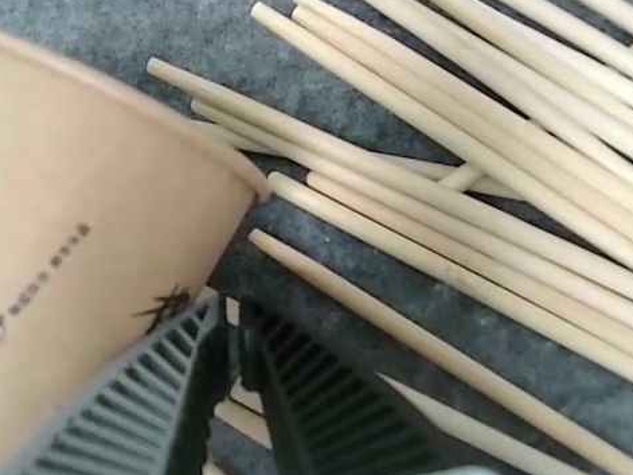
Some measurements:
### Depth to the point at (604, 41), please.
15.7 cm.

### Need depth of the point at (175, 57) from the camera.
16.8 cm.

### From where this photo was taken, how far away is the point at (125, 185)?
10.0 cm.

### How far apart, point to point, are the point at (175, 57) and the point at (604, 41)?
11.2 cm.

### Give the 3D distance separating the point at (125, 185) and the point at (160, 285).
2.2 cm.

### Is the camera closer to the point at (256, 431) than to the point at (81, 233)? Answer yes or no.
No.

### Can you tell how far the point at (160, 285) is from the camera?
11.2 cm.

